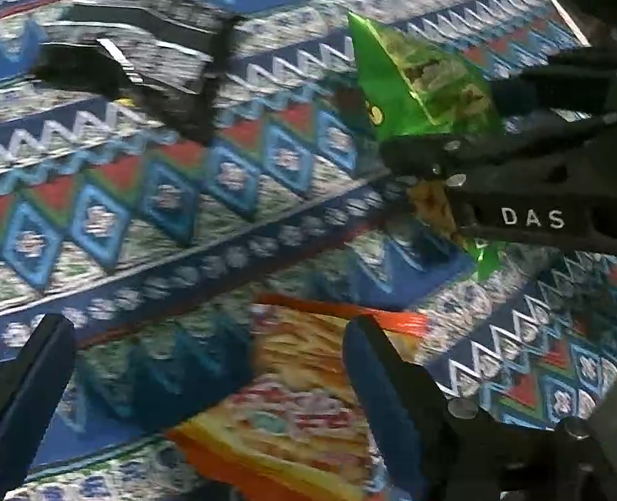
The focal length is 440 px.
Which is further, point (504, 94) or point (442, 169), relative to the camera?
point (504, 94)

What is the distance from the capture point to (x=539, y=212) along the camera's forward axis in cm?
11.2

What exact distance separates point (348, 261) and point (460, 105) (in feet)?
0.323

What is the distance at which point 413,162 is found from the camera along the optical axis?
6.81 inches

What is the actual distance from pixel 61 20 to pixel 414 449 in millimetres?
247

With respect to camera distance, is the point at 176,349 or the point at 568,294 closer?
the point at 176,349

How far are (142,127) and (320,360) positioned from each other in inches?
6.00

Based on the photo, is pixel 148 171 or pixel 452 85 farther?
pixel 148 171

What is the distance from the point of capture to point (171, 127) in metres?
0.221

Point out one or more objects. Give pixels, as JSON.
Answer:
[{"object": "orange bag", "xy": [301, 407]}]

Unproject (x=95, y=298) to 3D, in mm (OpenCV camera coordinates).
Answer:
(-95, 24, 180)

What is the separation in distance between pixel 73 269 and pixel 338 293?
13.0 centimetres

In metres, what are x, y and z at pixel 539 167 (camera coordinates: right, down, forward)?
(0.073, -0.023, 0.121)

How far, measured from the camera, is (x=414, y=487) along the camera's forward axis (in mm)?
73

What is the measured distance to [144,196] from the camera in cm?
20.5

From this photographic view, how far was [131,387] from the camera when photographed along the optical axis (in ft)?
0.572

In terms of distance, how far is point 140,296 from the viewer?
0.189 metres

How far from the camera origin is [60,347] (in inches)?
3.60
